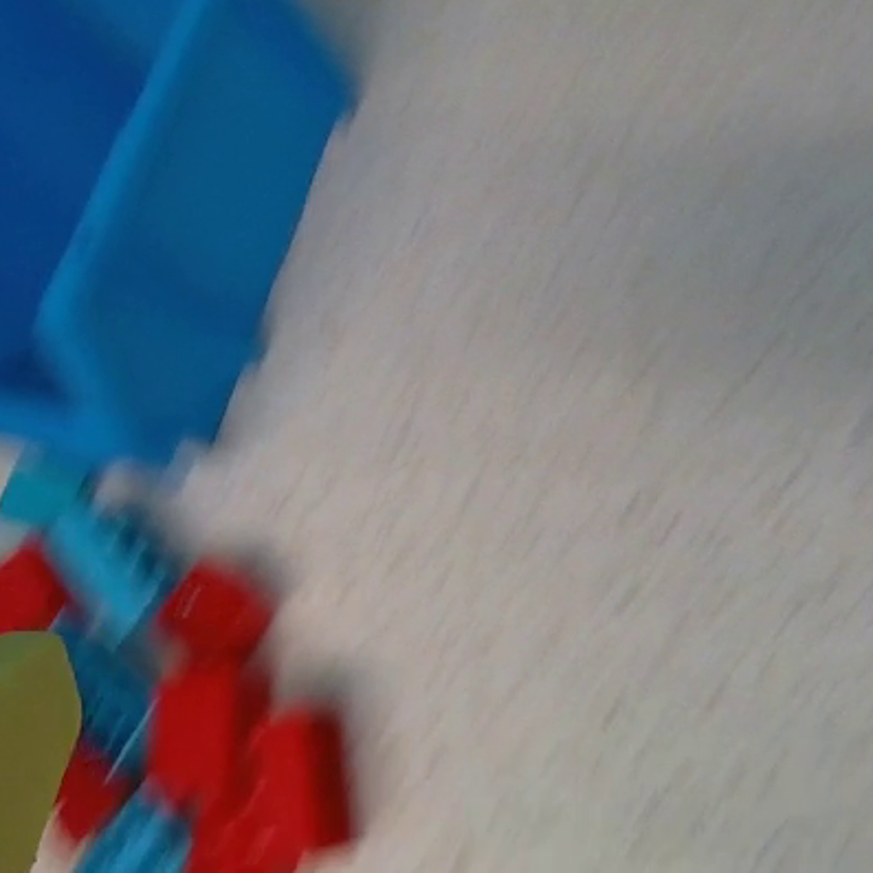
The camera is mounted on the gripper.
**Question:** To drop the tray at 20,170 out of the shot soonest, which way should the camera pan, right or left?
**Answer:** right

**Question:** Could the gripper sweep through the whole right half of the photo and hit the part of the tray at 20,170?
**Answer:** no

